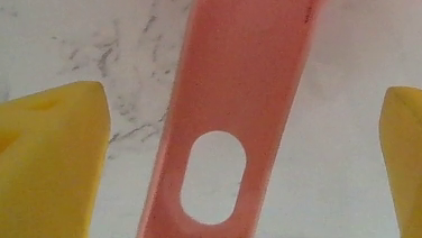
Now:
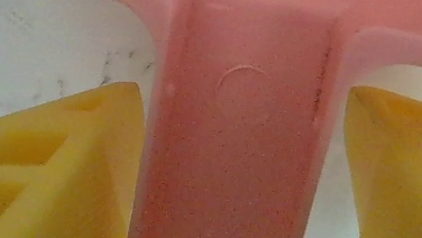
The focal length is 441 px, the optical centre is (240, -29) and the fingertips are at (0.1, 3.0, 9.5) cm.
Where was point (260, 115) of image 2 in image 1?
[266, 24]
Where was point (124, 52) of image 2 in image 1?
out of view
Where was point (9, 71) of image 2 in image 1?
[73, 13]
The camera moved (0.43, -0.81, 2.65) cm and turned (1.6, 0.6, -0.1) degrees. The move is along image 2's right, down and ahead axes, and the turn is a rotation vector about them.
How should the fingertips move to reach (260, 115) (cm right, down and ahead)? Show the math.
In image 1: (266, 24)
Lens distortion: small
Without the rotation = (266, 24) rotated by (-1.6, -0.6, 0.1) degrees = (261, 37)
Parallax in y = 37 − 115 = -78 px
Pixels from centre = 37 − (-29) = 66 px
Depth = (focal length × move down − pixels from centre × move ahead) / parallax = (441 × (-0.81) − 66 × 2.65) / (-78) = (-357.21 − 174.9) / (-78) = -532.11 / (-78) = 6.8 cm
Right of the camera = (x − centre x) × depth / focal length = (260 − 240) × 6.8 / 441 = 0.3 cm
Down from the camera = (y − centre y) × depth / focal length = (115 − (-29)) × 6.8 / 441 = 2.2 cm
From the fingertips = (right, down, depth) − fingertips = (0.3, 2.2, 6.8) − (0.1, 3.0, 9.5) = (0.2, -0.8, -2.7) cm
Between the fingers? no
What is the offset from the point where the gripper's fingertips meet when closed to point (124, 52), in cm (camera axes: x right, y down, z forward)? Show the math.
In image 1: out of view, so can't triangulate
Estimated depth ≈ 10.4 cm
Right of the camera = (x − centre x) × depth / focal length = (124 − 240) × 10.4 / 441 = -2.7 cm
Down from the camera = (y − centre y) × depth / focal length = (52 − (-29)) × 10.4 / 441 = 1.9 cm
From the fingertips = (right, down, depth) − fingertips = (-2.7, 1.9, 10.4) − (0.1, 3.0, 9.5) = (-2.8, -1.1, 0.9) cm
Between the fingers? maybe
